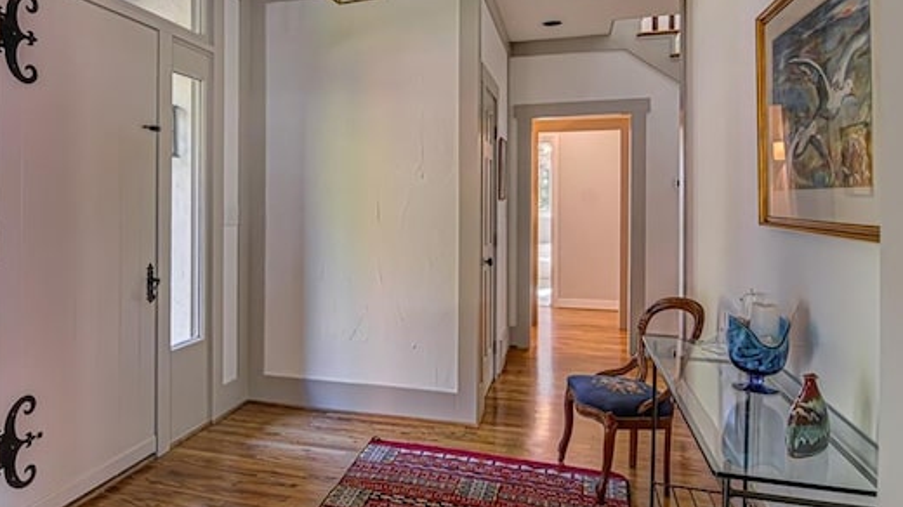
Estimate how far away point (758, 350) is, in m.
1.908
